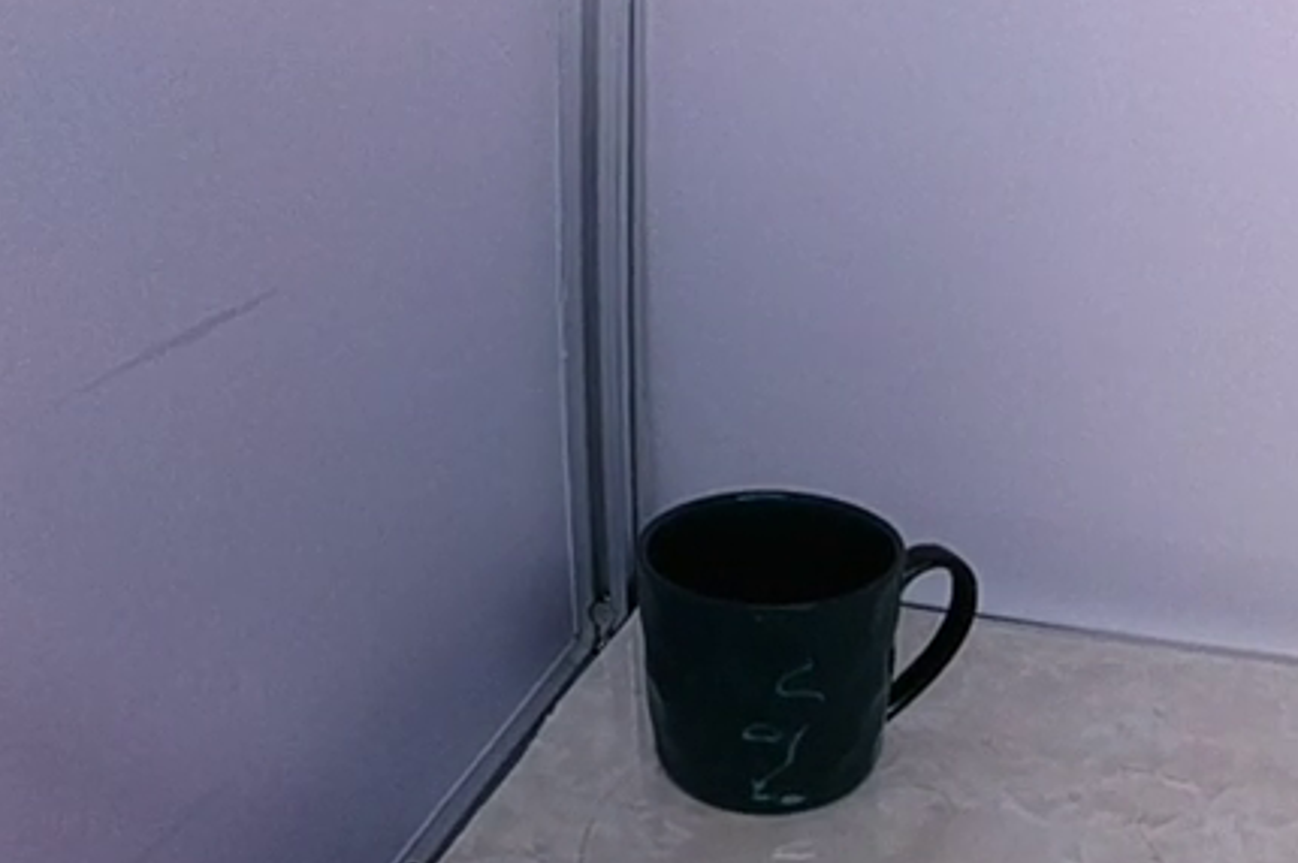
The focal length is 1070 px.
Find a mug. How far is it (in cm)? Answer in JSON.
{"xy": [780, 728], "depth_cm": 33.7}
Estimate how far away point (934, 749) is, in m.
0.394
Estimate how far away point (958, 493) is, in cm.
49.5
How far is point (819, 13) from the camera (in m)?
0.418
